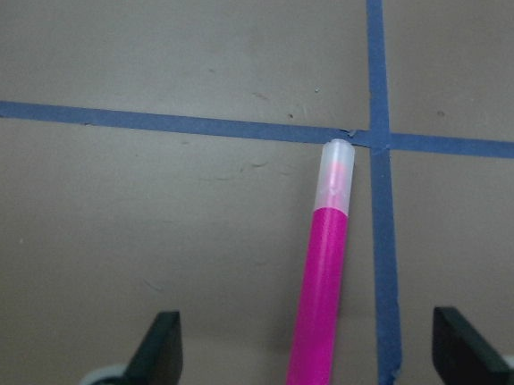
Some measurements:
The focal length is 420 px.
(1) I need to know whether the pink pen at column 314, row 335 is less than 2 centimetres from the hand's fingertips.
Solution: yes
